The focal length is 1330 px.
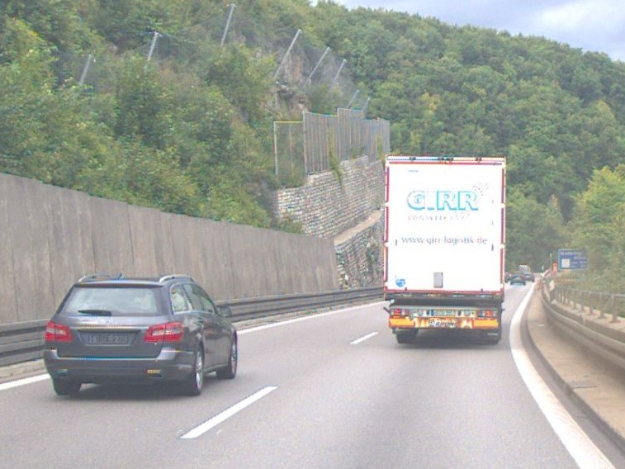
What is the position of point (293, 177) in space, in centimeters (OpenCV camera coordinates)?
(-91, -262, 6587)

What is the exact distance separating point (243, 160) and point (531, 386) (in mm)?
44315

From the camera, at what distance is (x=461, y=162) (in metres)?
27.4

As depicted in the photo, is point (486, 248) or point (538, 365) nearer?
point (538, 365)

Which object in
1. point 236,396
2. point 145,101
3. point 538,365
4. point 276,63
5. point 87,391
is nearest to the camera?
point 87,391

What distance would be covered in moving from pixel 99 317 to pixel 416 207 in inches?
507

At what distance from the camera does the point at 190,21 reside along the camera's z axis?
70.2 metres

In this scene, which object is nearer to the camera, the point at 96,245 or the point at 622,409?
the point at 622,409

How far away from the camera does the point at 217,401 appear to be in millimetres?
16626

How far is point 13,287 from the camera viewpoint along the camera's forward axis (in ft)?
77.1

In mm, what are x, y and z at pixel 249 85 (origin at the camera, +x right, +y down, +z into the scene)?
(-3150, -7253, 68872)

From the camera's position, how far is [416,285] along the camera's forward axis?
2731 cm

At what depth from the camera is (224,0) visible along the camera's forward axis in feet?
239

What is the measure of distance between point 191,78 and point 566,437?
54.0 metres

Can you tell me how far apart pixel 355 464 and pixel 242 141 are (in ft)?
172

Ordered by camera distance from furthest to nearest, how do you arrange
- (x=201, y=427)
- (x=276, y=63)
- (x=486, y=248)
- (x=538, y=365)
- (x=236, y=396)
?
1. (x=276, y=63)
2. (x=486, y=248)
3. (x=538, y=365)
4. (x=236, y=396)
5. (x=201, y=427)

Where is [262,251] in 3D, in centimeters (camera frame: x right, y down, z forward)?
(-174, 57, 4727)

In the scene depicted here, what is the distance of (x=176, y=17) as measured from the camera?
68.3 metres

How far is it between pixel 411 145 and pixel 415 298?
118 inches

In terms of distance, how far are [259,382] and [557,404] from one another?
4.94 meters

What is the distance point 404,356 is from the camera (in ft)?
85.4

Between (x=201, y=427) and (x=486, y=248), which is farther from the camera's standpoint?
(x=486, y=248)

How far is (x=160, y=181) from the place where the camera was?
4200cm
